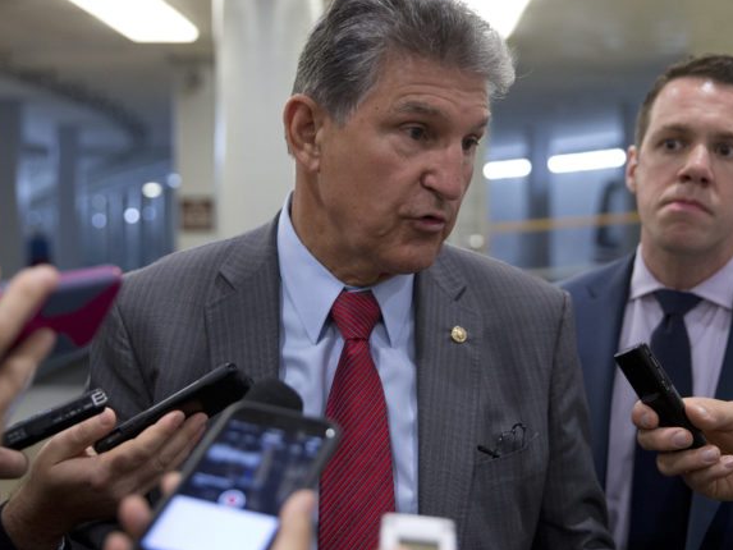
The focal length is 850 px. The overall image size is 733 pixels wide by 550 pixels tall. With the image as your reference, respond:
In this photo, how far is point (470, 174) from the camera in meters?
1.72

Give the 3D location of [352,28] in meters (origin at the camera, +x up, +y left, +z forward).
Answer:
(0.48, 0.03, 1.64)

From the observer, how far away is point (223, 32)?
5643 millimetres

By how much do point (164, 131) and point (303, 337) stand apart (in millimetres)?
16824

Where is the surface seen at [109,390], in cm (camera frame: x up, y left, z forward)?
(-23, 50, 169)

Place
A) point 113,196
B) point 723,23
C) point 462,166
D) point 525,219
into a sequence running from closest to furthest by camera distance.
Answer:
point 462,166 < point 723,23 < point 525,219 < point 113,196

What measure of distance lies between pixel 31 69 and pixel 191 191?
3.12 metres

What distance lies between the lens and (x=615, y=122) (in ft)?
49.9

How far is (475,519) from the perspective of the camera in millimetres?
1607

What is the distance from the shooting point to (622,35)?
953cm

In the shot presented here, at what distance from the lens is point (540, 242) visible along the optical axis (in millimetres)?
16831

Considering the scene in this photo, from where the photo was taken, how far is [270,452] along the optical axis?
39.7 inches

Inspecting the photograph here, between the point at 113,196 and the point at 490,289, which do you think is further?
the point at 113,196

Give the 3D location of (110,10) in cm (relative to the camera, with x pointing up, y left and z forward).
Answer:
(229, 222, 739)

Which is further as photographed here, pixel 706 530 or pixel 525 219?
pixel 525 219

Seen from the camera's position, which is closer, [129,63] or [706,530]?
[706,530]

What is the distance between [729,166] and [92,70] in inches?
419

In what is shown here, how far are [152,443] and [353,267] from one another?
628 mm

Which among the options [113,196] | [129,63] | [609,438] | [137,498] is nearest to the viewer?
[137,498]

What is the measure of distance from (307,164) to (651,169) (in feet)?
3.41

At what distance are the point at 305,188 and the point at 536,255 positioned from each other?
49.8 feet

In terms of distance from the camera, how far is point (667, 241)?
2.19m

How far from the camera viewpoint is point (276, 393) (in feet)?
3.97
